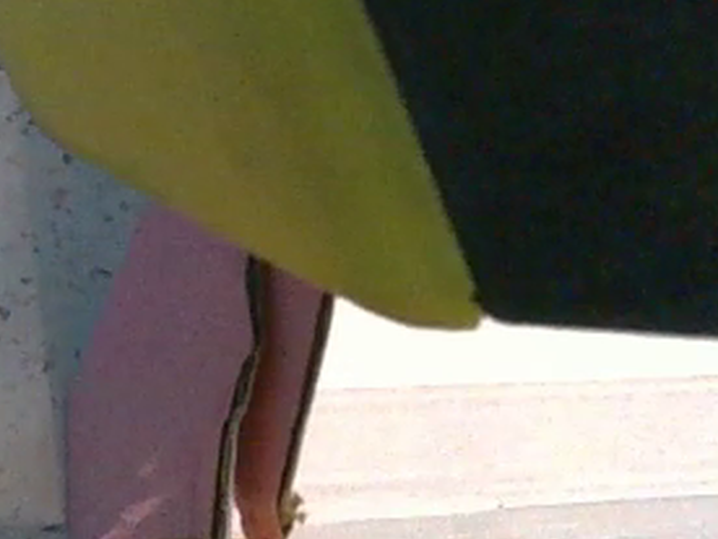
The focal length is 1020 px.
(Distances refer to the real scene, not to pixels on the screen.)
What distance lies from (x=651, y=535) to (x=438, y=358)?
0.193 feet

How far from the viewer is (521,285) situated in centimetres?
4.6

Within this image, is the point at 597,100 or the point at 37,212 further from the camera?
the point at 37,212

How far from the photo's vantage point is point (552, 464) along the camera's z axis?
22.8cm

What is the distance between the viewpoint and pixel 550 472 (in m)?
0.227

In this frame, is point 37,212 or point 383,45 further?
point 37,212

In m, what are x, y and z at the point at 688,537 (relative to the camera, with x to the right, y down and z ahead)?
(0.070, 0.058, 0.234)

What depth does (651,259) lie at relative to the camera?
4.4 cm

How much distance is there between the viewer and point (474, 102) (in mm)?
42

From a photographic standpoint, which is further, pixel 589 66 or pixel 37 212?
pixel 37 212

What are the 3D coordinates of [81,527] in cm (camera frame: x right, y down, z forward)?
(-4.9, 4.5, 17.4)

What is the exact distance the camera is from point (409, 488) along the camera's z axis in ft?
0.701

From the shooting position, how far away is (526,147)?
0.043 meters

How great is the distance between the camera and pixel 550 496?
0.225m

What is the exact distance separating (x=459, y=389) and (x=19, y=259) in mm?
98

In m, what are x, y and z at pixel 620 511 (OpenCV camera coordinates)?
(0.055, 0.052, 0.230)

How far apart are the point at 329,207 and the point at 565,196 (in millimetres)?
10

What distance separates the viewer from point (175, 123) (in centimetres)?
5.3
